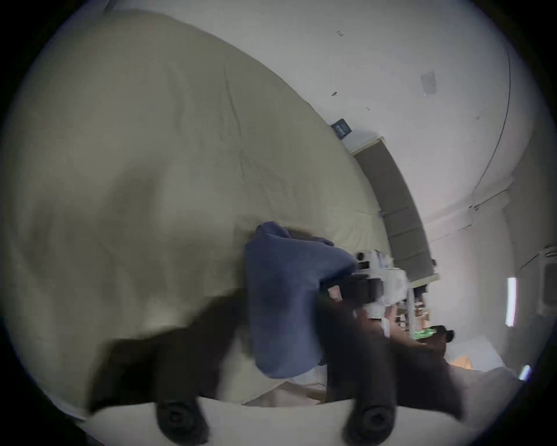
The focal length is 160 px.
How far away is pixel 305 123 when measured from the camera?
52.4cm

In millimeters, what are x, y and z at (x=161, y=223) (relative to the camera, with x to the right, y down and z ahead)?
(-95, 0, 112)

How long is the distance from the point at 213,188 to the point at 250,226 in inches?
2.31

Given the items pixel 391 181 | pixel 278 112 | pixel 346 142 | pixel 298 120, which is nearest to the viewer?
pixel 278 112

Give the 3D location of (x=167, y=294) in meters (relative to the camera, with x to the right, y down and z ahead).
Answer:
(-0.084, 0.053, 0.098)

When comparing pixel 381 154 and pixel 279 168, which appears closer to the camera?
pixel 279 168

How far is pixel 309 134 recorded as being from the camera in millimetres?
496

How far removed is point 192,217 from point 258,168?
0.130 m

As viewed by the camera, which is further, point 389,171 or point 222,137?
point 389,171

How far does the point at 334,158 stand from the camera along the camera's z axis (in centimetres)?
62.5

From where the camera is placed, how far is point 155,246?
0.336ft

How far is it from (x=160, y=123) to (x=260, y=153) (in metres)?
0.155

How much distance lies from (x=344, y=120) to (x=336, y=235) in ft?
3.624

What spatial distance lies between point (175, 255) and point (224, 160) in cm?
12.6

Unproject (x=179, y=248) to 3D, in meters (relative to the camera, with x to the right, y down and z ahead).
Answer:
(-0.081, 0.020, 0.118)

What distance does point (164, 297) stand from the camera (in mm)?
95

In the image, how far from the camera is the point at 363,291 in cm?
19.2

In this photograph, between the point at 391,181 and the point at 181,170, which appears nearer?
the point at 181,170

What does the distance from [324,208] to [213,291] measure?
29.5 cm

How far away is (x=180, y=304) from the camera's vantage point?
10.2 centimetres

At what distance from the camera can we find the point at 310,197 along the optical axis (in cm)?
32.4

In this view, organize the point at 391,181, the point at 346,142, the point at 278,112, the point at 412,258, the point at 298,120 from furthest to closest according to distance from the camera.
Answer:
the point at 346,142
the point at 391,181
the point at 412,258
the point at 298,120
the point at 278,112

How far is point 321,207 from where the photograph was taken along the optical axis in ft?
1.147
